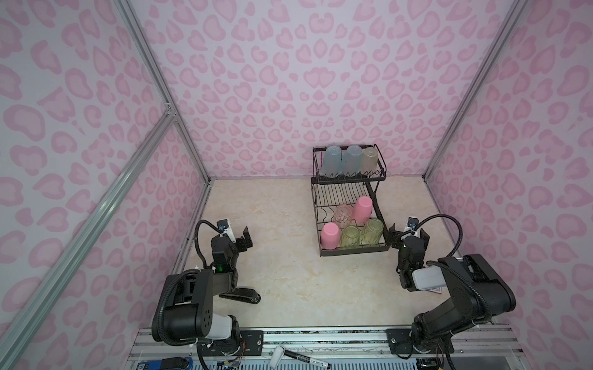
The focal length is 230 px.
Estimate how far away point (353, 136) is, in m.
1.078
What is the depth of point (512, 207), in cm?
77.5
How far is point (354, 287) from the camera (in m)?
0.868
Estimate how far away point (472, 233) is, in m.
0.953
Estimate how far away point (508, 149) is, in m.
0.783
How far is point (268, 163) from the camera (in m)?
1.200
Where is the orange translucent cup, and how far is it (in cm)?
(343, 212), 101.7 cm
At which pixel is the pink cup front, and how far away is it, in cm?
(330, 232), 87.6 cm
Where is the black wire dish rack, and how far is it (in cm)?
(349, 211), 103.9 cm
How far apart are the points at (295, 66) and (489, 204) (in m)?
0.894
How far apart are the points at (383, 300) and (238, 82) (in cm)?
98.2
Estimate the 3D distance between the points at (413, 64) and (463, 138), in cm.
39.7
